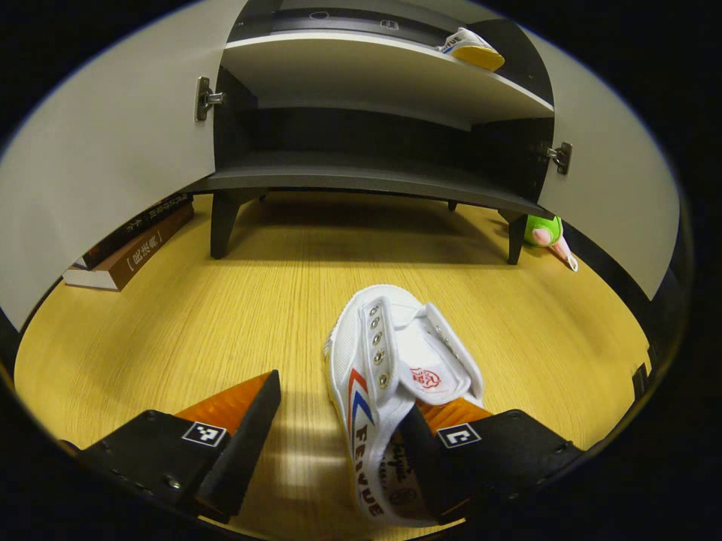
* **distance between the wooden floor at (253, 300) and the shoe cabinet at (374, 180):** 18.4 cm
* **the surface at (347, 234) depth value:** 35.9 cm
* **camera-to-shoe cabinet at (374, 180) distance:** 22.8 cm
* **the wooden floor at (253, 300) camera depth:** 22.2 cm
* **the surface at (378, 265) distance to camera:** 29.8 cm
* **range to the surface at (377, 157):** 37.3 cm
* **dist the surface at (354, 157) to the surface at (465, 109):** 26.2 cm
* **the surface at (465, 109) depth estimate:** 33.0 cm
